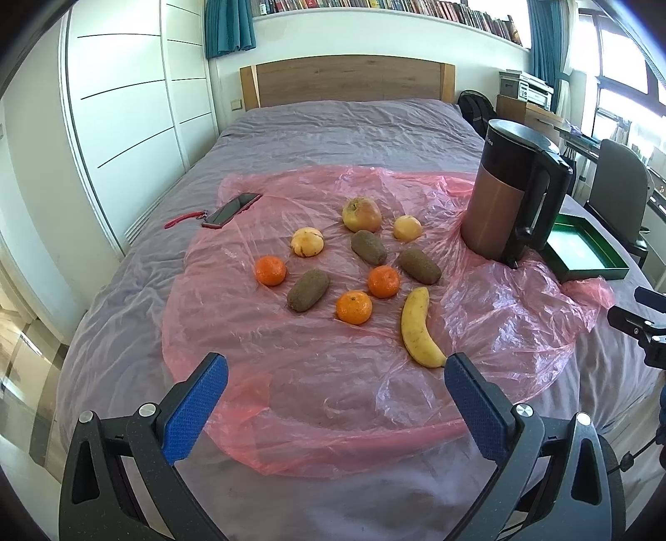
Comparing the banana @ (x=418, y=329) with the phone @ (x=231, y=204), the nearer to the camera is the banana.
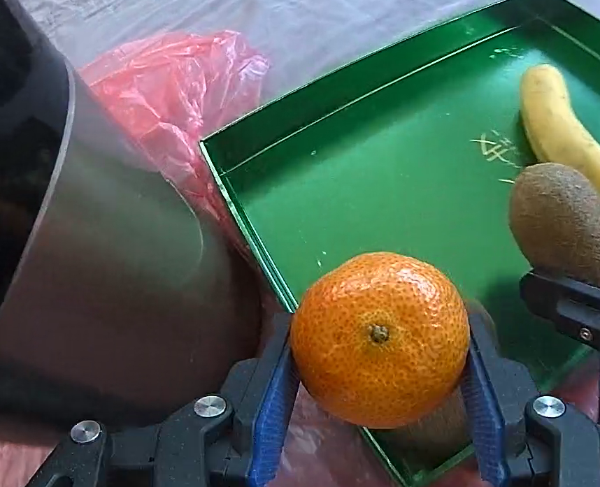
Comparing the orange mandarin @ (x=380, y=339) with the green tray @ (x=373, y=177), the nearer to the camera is the orange mandarin.
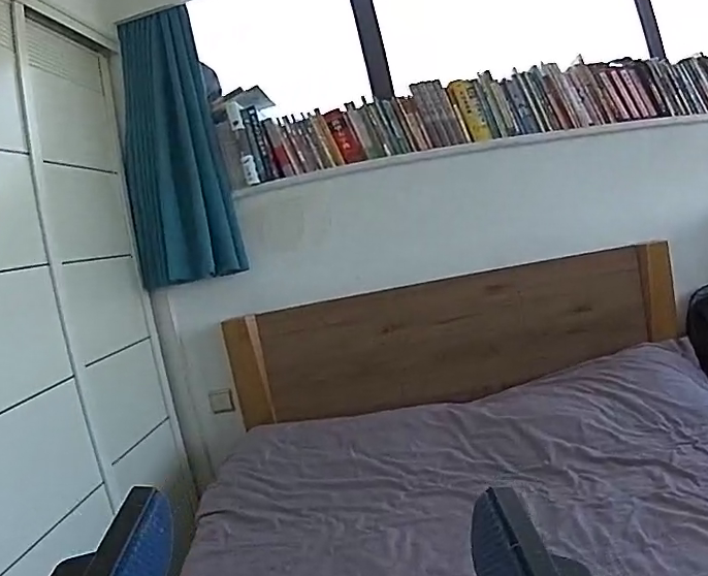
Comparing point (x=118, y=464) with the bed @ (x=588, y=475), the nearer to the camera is the bed @ (x=588, y=475).
